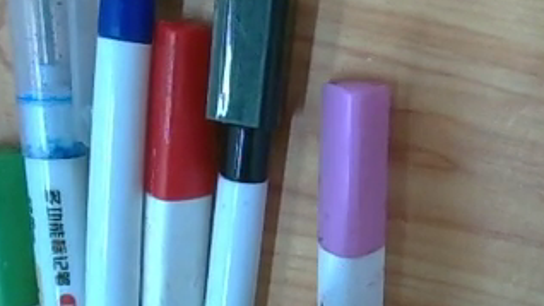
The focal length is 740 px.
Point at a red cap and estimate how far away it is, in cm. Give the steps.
Position in the image: (180, 170)
Opposite edges: (181, 21), (181, 199)
Apparent size = 199 - 21 = 178 px
Actual size ≈ 3.0 cm
Distance = focal length × actual size / apparent size = 740 × 3.0 / 178 = 12.5 cm
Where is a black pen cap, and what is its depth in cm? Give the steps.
Position in the image: (250, 7)
Opposite edges: (213, 53), (288, 58)
Apparent size = √((288 - 213)² + (58 - 53)²) = 75 px
Actual size ≈ 1.2 cm
Distance = focal length × actual size / apparent size = 740 × 1.2 / 75 = 11.8 cm
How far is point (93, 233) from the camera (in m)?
0.133
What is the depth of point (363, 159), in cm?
12.8
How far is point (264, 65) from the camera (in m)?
0.123
